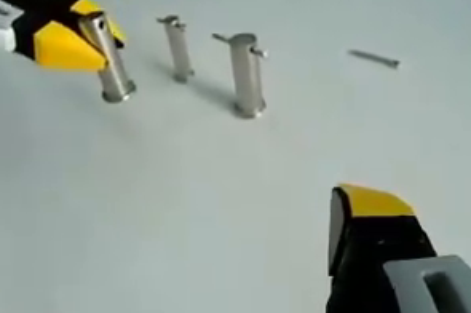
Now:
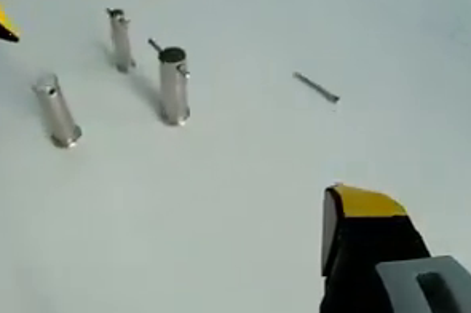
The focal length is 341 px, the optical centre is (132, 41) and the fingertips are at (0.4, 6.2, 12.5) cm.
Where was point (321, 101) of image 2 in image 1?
[381, 69]
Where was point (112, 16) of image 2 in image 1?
[167, 24]
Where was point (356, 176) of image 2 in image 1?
[435, 135]
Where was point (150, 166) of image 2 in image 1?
[238, 157]
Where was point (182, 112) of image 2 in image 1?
[258, 103]
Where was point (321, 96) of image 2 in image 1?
[381, 64]
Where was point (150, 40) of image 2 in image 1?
[214, 35]
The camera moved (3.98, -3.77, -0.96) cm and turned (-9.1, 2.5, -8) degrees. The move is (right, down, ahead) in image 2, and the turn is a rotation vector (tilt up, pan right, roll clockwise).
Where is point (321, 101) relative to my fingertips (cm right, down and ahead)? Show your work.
In image 1: (381, 69)
Lens distortion: too large to triangulate
Depth ≈ 26.1 cm
Right of the camera ≈ 16.5 cm
Down from the camera ≈ 5.2 cm
From the fingertips = (right, down, depth) - fingertips = (16.5, 5.2, 26.1) - (0.4, 6.2, 12.5) = (16.1, -1.0, 13.6) cm
Between the fingers? no
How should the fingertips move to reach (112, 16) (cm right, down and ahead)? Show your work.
In image 1: (167, 24)
Lens distortion: small
Without the rotation = (167, 24) rotated by (9.1, -2.5, 8) degrees = (158, -27)
Parallax in x = 158 - 112 = 46 px
Pixels from centre = 158 - 132 = 26 px
Depth = (focal length × move right - pixels from centre × move ahead) / parallax = (341 × 3.98 - 26 × (-0.96)) / 46 = (1357.18 - (-24.96)) / 46 = 1382.14 / 46 = 30.0 cm
Right of the camera = (x - centre x) × depth / focal length = (112 - 132) × 30.0 / 341 = -1.8 cm
Down from the camera = (y - centre y) × depth / focal length = (16 - 41) × 30.0 / 341 = -2.2 cm
From the fingertips = (right, down, depth) - fingertips = (-1.8, -2.2, 30.0) - (0.4, 6.2, 12.5) = (-2.2, -8.4, 17.5) cm
Between the fingers? no
